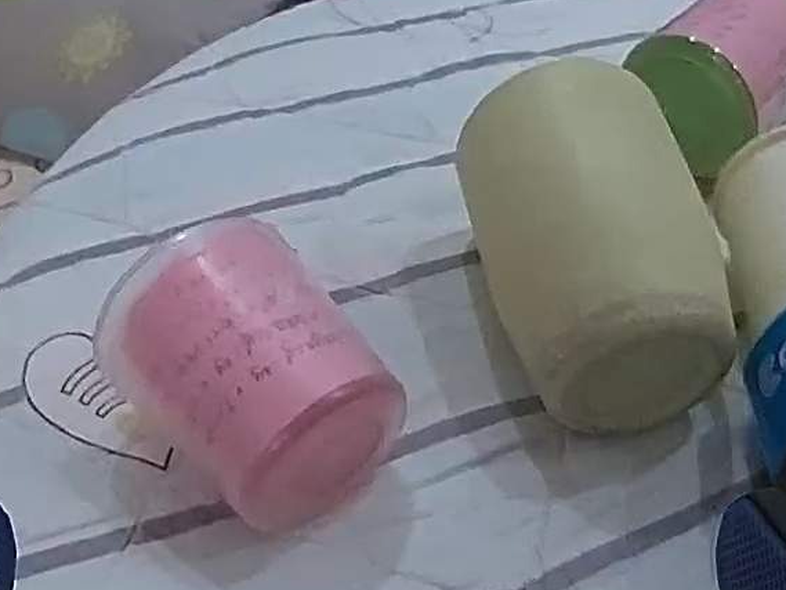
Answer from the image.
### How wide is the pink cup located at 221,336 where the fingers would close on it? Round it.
6 centimetres.

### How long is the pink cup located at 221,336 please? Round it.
9 centimetres.

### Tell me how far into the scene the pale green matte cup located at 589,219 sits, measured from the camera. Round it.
23 centimetres.

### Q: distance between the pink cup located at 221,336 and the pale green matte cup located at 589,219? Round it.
11 centimetres.

